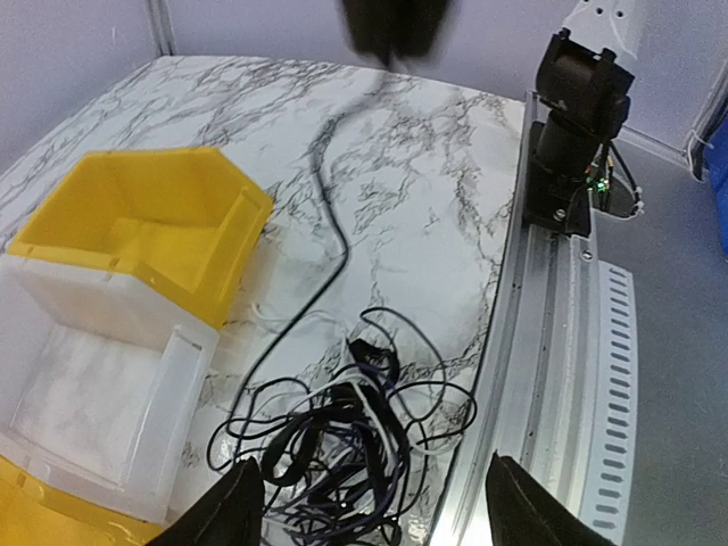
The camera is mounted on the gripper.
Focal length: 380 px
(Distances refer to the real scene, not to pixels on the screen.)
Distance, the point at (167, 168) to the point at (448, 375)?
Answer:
Estimated: 25.9 centimetres.
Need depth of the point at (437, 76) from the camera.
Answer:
The point at (437, 76) sits about 55.6 centimetres away.
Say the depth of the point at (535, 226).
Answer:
About 32.7 centimetres from the camera.
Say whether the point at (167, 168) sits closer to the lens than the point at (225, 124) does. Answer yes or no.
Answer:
yes
